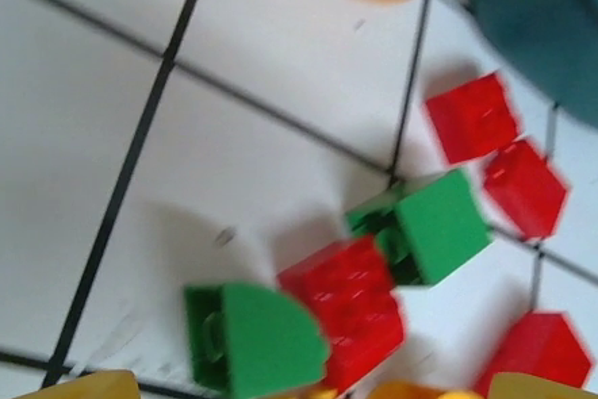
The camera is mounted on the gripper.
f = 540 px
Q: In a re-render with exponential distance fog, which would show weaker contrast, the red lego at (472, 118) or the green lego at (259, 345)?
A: the red lego
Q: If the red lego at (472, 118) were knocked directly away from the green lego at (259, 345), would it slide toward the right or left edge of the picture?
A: right
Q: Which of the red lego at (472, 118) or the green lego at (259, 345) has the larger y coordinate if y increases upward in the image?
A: the red lego
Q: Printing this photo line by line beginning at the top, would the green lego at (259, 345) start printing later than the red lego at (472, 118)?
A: yes
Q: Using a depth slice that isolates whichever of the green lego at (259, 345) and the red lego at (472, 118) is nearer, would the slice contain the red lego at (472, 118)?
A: no
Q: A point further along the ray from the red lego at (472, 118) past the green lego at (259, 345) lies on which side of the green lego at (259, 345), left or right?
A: left
